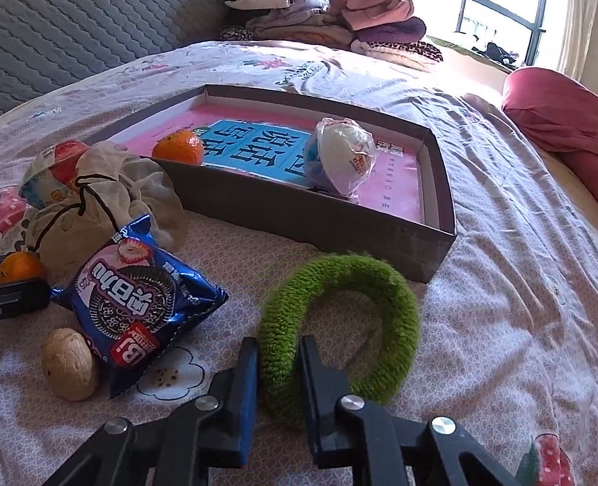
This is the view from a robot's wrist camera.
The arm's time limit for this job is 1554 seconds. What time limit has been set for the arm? The time limit is 1554 seconds.
How far is the blue cookie packet located at 138,299 from where the picture was taken? Measure in cm. Roughly is fine. 11
I'd like the distance from the camera to the shallow dark box located at 312,214. Measure in cm. Roughly is fine. 17
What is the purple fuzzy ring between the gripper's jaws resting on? The ring is green; it's on a patterned bedsheet.
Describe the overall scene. A gripper reaches over a bed with a patterned sheet, where a shallow box, snacks, fruit and a fuzzy ring are laid out. Folded blankets are stacked at the back, and daylight comes in through a window.
Could you tell me how far apart the shallow dark box located at 312,214 and the point at 481,251 really are? Measure in cm. Roughly is fine. 14
So how far away from us is the wrapped toy egg located at 339,158 in this picture? Measure in cm. Roughly is fine. 19
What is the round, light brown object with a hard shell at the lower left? It looks like a walnut.
